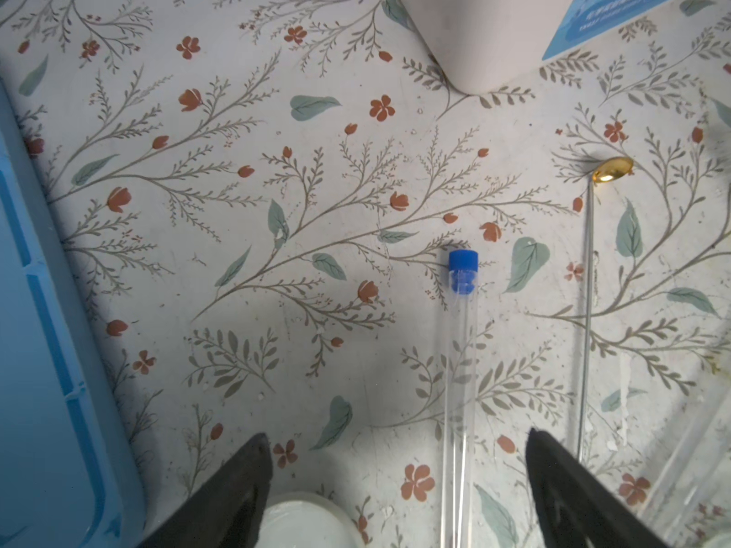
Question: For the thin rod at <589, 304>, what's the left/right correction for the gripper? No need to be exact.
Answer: Estimate: 10cm to the right.

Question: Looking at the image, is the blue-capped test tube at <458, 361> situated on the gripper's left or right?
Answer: Right!

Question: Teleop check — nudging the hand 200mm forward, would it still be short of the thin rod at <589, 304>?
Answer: no

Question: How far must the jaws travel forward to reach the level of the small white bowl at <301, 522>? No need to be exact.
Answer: Around 2cm forward.

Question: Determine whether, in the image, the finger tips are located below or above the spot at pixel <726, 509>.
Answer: In the image, the finger tips are above the spot at pixel <726, 509>.

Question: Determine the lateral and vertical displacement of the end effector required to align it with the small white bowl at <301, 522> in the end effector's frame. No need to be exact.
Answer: The gripper should go 4cm to the left and 7cm down.

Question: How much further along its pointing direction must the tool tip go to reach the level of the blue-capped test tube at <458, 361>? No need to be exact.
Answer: Estimated 6cm.

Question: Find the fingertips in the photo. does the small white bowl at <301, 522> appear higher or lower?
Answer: The small white bowl at <301, 522> is lower in the photo.

